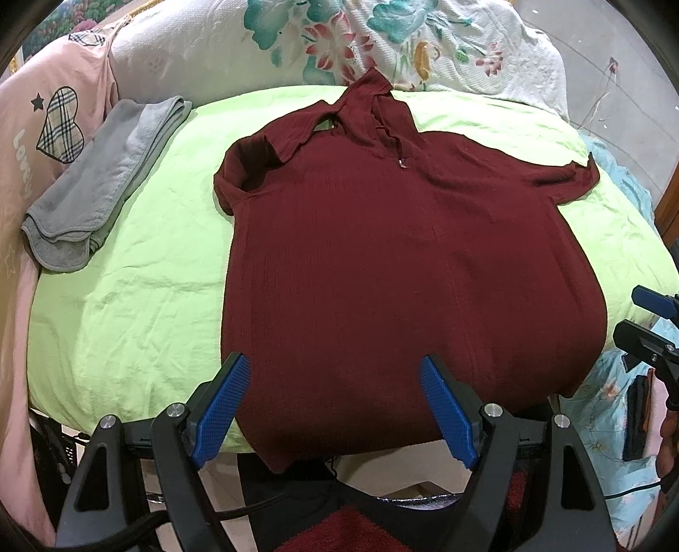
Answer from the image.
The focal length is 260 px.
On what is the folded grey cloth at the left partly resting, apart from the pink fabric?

The folded grey cloth is partly resting on the light green sheet.

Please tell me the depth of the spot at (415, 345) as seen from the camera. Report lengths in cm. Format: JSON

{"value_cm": 21.7}

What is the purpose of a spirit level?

A spirit level is used to check whether a surface is horizontal or vertical.

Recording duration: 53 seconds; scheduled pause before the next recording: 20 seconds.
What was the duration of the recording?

The recording lasted 53 seconds.

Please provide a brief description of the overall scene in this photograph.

A dark red short-sleeved garment with a collar is spread out on a light green sheet, with a folded grey cloth to its left. A white quilt with a floral pattern lies behind it, and pink fabric hangs at the left edge. Black gripper parts with blue pads are visible in the foreground.

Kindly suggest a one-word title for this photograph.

Laundry

